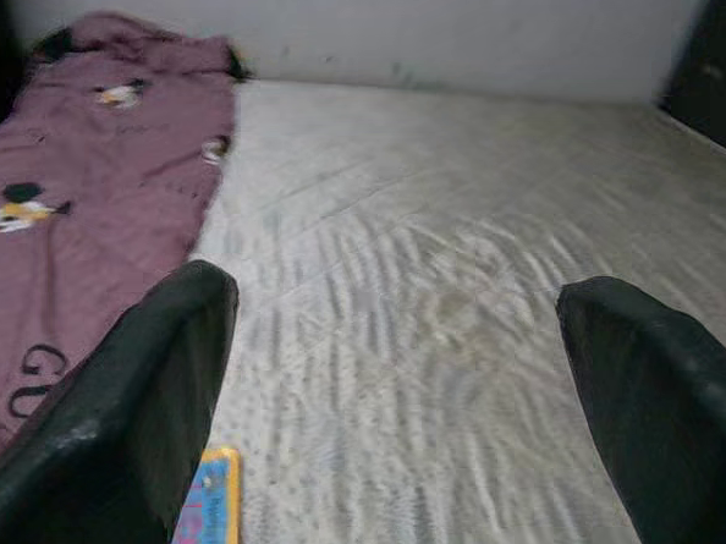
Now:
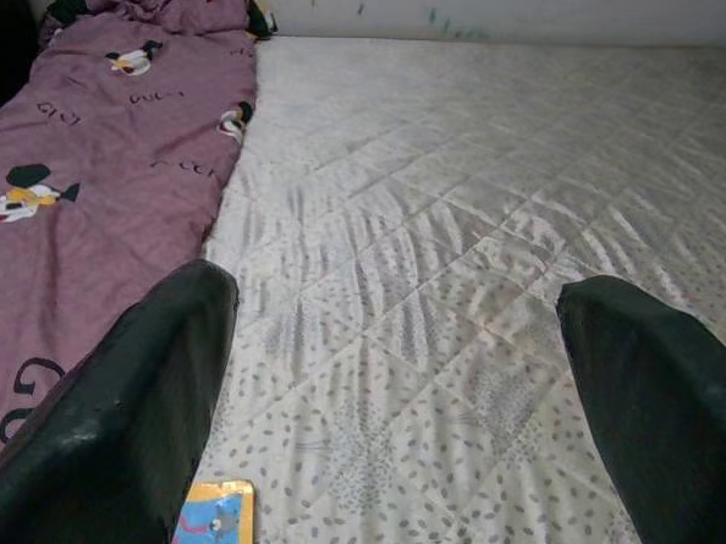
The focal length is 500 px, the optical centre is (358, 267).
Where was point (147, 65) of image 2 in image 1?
[133, 99]
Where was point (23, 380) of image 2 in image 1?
[29, 363]
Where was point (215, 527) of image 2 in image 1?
[206, 485]
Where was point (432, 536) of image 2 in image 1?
[392, 492]
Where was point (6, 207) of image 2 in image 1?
[1, 219]
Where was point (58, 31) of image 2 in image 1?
[44, 65]
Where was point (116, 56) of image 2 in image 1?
[104, 91]
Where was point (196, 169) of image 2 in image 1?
[181, 191]
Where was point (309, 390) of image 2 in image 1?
[286, 377]
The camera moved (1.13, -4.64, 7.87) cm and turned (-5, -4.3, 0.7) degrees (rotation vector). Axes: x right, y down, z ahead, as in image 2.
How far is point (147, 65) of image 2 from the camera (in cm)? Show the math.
Match in image 1: (133, 99)
Lens distortion: small
Without the rotation = (133, 99) rotated by (5, 4.3, -0.7) degrees = (168, 58)
Parallax in x = 168 − 147 = 21 px
Pixels from centre = 168 − 358 = -190 px
Depth = (focal length × move right − pixels from centre × move ahead) / parallax = (500 × 1.13 − (-190) × 7.87) / 21 = (565 − (-1495.3)) / 21 = 2060.3 / 21 = 98.1 cm
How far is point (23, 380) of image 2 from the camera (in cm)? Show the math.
Match in image 1: (29, 363)
Lens distortion: small
Without the rotation = (29, 363) rotated by (5, 4.3, -0.7) degrees = (85, 319)
Parallax in x = 85 − 23 = 62 px
Pixels from centre = 85 − 358 = -273 px
Depth = (focal length × move right − pixels from centre × move ahead) / parallax = (500 × 1.13 − (-273) × 7.87) / 62 = (565 − (-2148.51)) / 62 = 2713.51 / 62 = 43.8 cm
